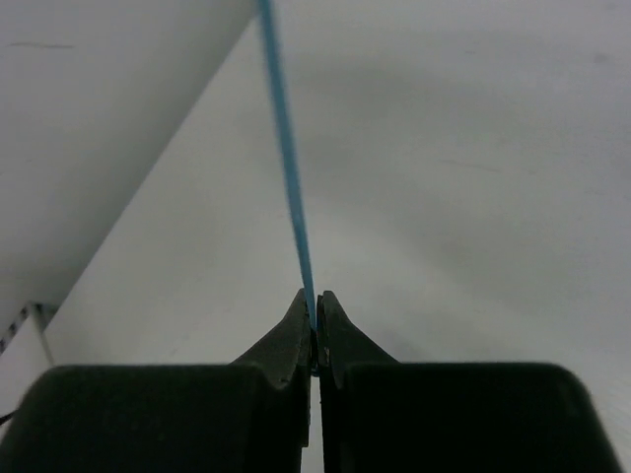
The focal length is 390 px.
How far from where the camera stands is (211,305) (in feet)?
1.243

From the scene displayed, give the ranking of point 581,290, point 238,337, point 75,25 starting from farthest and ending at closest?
1. point 75,25
2. point 238,337
3. point 581,290

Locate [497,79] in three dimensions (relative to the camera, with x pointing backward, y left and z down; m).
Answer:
(-0.303, -0.140, -0.126)

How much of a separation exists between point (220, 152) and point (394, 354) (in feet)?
1.070

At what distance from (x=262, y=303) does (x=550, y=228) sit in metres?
0.230

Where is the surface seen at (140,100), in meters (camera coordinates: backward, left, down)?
(-0.596, 0.279, -0.216)

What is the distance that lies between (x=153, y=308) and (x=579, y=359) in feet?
1.285

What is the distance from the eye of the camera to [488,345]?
0.773ft

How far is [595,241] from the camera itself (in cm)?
22.6

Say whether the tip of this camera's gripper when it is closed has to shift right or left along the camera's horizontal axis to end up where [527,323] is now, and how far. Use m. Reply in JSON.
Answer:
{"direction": "right", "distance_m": 0.125}

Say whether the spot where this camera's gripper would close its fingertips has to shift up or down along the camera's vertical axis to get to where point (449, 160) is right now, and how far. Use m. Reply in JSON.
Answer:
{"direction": "up", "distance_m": 0.084}

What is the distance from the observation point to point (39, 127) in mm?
529

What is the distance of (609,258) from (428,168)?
13.6cm

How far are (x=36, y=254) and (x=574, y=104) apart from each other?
0.702 meters

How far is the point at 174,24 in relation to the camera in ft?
1.911

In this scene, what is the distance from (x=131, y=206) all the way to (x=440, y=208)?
43.5 cm

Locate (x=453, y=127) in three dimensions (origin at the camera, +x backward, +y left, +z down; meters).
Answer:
(-0.308, -0.106, -0.089)

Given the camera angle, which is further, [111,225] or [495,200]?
[111,225]

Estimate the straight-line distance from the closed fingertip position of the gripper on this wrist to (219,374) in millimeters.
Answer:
115

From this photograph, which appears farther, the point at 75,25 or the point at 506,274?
the point at 75,25

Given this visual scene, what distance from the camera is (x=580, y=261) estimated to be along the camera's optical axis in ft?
0.743

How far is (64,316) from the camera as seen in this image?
524 millimetres

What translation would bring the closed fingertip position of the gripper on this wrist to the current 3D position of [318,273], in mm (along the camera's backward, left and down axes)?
(-175, -1, 5)

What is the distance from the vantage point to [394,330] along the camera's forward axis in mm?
271

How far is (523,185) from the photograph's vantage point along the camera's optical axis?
26.1 centimetres

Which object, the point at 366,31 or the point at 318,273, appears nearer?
the point at 318,273

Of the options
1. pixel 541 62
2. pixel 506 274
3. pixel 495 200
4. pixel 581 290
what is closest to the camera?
pixel 581 290
